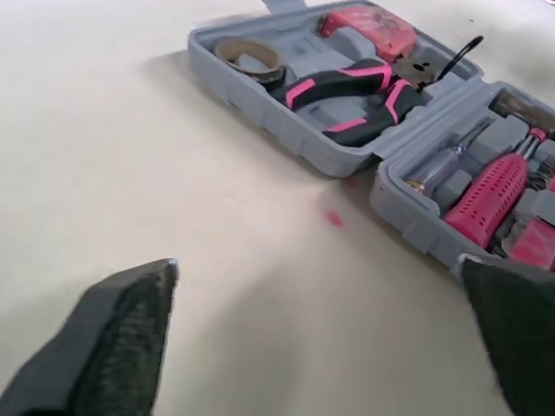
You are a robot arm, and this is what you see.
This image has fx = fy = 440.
Input: Range to the spot at [149, 353]? Give it in cm. No need to be exact. Say it as you would aloud.
Output: Eight centimetres.
Input: How much depth separates the spot at [486, 294] from the spot at [448, 173]? Give it in cm. No need to be exact. Say it as you would aloud.
Output: Fourteen centimetres.
Input: Farther one, the spot at [324, 170] or the spot at [390, 65]?
Output: The spot at [390, 65].
Input: Any idea how far the spot at [486, 294] is from the spot at [390, 65]? Give it in cm. No need to be exact. Say it as you would aloud.
Output: Twenty-one centimetres.
Input: Identify whichever of the spot at [231, 112] and the spot at [285, 388] lies farther from the camera.
Output: The spot at [231, 112].
Input: What's the length of the vector from the spot at [231, 112] to the spot at [448, 173]? Give it in cm. No need to be exact. Say it as you would aloud.
Output: Twelve centimetres.
